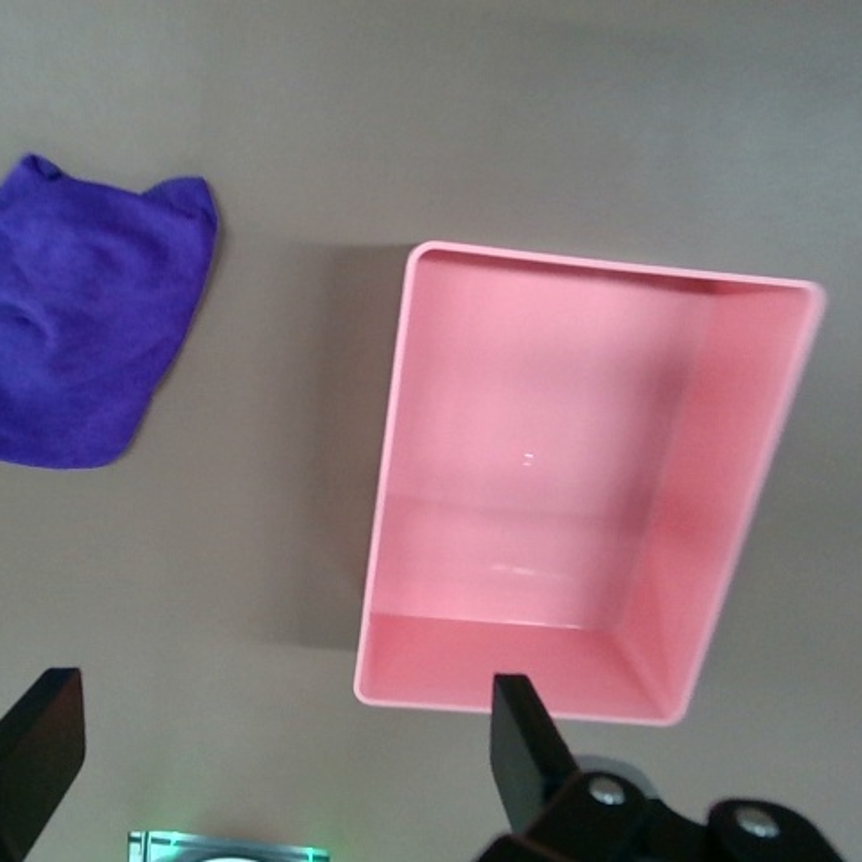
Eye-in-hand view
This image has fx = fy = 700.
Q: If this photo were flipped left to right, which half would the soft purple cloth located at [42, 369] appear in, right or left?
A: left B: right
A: B
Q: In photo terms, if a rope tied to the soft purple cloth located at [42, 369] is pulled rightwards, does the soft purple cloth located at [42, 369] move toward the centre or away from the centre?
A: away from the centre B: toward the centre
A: B
